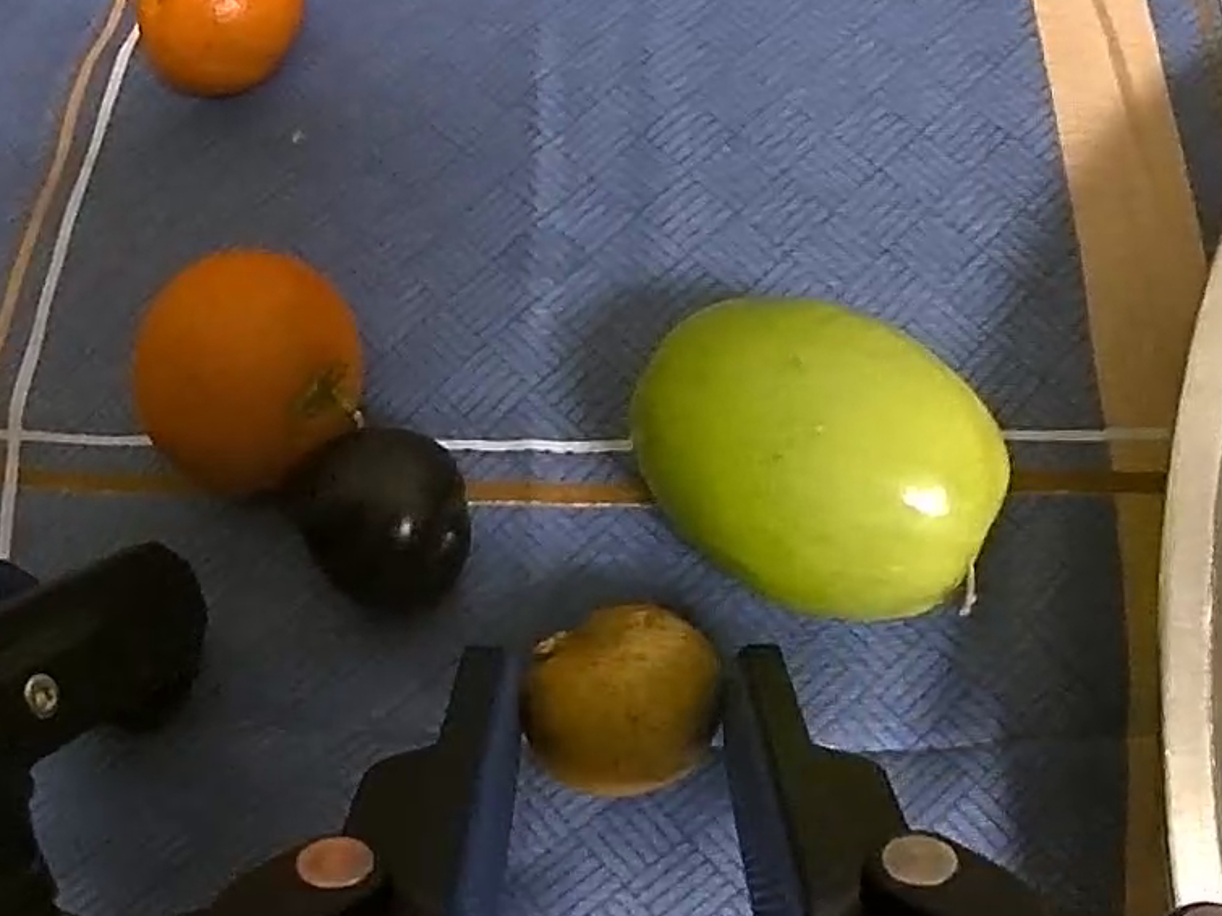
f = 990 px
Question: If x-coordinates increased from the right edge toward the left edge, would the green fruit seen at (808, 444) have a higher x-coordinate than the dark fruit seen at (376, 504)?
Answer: No

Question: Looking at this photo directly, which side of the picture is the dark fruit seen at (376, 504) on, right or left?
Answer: Left

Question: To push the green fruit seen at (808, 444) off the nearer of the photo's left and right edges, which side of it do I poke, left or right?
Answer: Left

